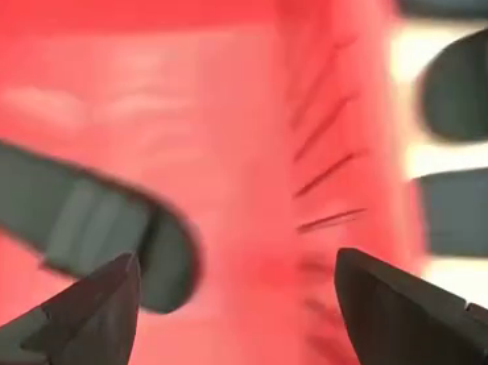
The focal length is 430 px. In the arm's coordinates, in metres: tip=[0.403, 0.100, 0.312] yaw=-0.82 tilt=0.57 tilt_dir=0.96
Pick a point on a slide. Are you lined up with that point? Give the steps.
Slide: at (74, 224)
Going straight down, the gripper lands at: (257, 283)
Offset right in the picture ≈ -0.152 m
Offset up in the picture ≈ 0.049 m
Picture right, in the arm's axes = (cos(yaw), sin(yaw)) = (cos(-0.82), sin(-0.82)) = (0.682, -0.731)
Picture up, in the arm's axes = (-sin(yaw), cos(yaw)) = (0.731, 0.682)
Move = offset right · picture right + offset up · picture up = -0.152 · (0.682, -0.731) + 0.049 · (0.731, 0.682) = (-0.068, 0.145) m
Target = tip + move = (0.403, 0.100) + (-0.068, 0.145) = (0.335, 0.245) m
Length of the move = √((-0.068)² + 0.145²) = 0.160 m
Lined up (within 0.02 m)? 0.160 ≥ 0.02, so no
